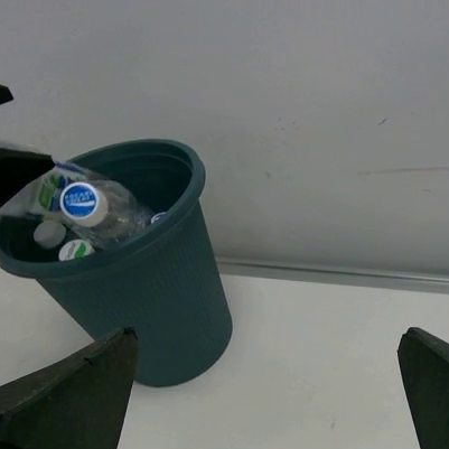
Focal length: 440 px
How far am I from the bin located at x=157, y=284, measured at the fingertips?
It's 0.319 m.

